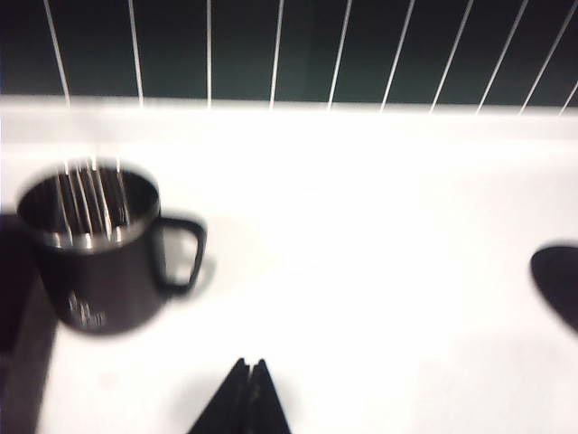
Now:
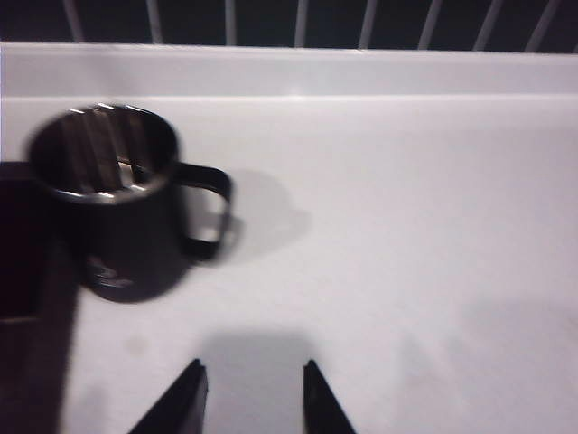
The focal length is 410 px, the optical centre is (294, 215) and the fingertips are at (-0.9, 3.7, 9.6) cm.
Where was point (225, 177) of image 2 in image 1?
[198, 222]
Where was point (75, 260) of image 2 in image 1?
[53, 302]
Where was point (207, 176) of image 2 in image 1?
[182, 224]
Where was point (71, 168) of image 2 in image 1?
[57, 220]
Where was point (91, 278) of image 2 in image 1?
[68, 317]
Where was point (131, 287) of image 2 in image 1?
[105, 324]
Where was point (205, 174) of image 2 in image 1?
[180, 222]
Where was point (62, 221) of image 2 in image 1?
[45, 268]
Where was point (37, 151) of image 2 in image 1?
[25, 206]
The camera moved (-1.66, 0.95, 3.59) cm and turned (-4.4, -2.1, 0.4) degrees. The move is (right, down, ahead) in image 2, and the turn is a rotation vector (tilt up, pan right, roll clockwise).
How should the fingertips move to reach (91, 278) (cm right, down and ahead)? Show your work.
Match in image 1: (68, 317)
Lens distortion: small
With the camera's turn undone = (68, 317) rotated by (4.4, 2.1, -0.4) degrees = (91, 284)
Parallax in y = 284 - 278 = 6 px, too small to triangulate
Estimated depth ~ 27.4 cm
Right of the camera ~ -13.4 cm
Down from the camera ~ 4.2 cm
From the fingertips = (right, down, depth) - fingertips = (-13.4, 4.2, 27.4) - (-0.9, 3.7, 9.6) = (-12.5, 0.5, 17.8) cm
Would closing now pinch that exact spot? no
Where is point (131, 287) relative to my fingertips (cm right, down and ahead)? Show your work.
Match in image 1: (105, 324)
Lens distortion: small
With the camera's turn undone = (105, 324) rotated by (4.4, 2.1, -0.4) degrees = (127, 291)
Parallax in x = 127 - 131 = -4 px, too small to triangulate
Estimated depth ~ 27.8 cm
Right of the camera = (x - centre x) * depth / focal length = (131 - 294) * 27.8 / 410 = -11.1 cm
Down from the camera = (y - centre y) * depth / focal length = (287 - 215) * 27.8 / 410 = 4.9 cm
From the fingertips = (right, down, depth) - fingertips = (-11.1, 4.9, 27.8) - (-0.9, 3.7, 9.6) = (-10.2, 1.2, 18.2) cm
Would closing now pinch that exact spot? no
